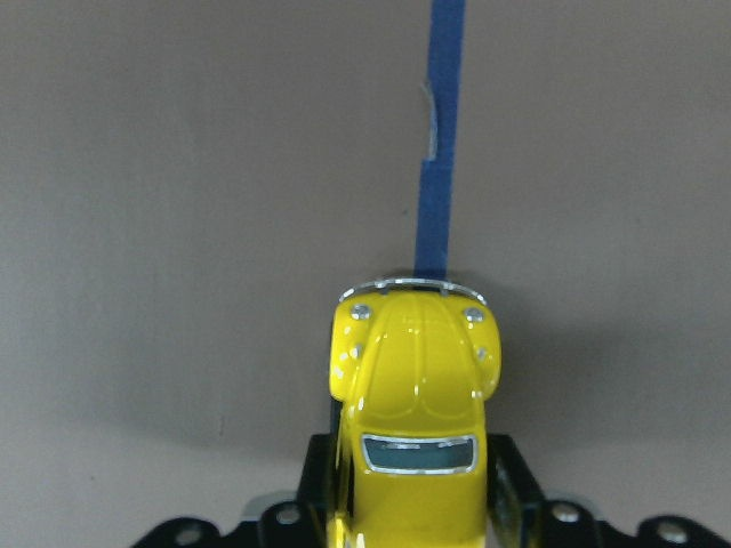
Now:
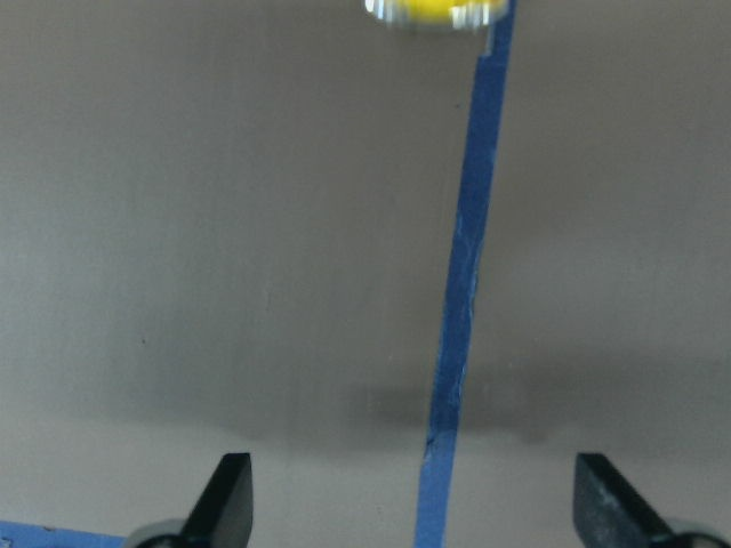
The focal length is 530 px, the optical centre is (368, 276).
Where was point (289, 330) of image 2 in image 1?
[235, 360]
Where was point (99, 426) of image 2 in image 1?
[34, 479]
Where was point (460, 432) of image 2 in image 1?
hidden
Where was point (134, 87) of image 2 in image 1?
[39, 105]
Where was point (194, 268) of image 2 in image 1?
[125, 301]
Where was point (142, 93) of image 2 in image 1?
[49, 111]
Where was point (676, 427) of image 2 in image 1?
[644, 427]
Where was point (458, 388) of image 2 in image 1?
hidden
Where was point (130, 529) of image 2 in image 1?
out of view
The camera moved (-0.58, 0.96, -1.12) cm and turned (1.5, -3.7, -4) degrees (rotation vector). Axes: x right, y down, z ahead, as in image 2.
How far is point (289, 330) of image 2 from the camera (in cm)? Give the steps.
Same point in image 1: (235, 360)
Lens distortion: small
With the camera's turn undone = (235, 360) rotated by (-1.5, 3.7, 4) degrees = (264, 365)
Disparity in y = 365 - 330 = 35 px
Pixels from centre = 365 - 276 = 89 px
Depth = (focal length * move down - pixels from centre * move ahead) / disparity = (530 * 0.96 - 89 * (-1.12)) / 35 = (508.8 - (-99.68)) / 35 = 608.48 / 35 = 17.4 cm
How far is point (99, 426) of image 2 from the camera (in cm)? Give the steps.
Same point in image 1: (34, 479)
Lens distortion: small
With the camera's turn undone = (34, 479) rotated by (-1.5, 3.7, 4) degrees = (64, 465)
Disparity in y = 465 - 426 = 39 px
Pixels from centre = 465 - 276 = 189 px
Depth = (focal length * move down - pixels from centre * move ahead) / disparity = (530 * 0.96 - 189 * (-1.12)) / 39 = (508.8 - (-211.68)) / 39 = 720.48 / 39 = 18.5 cm
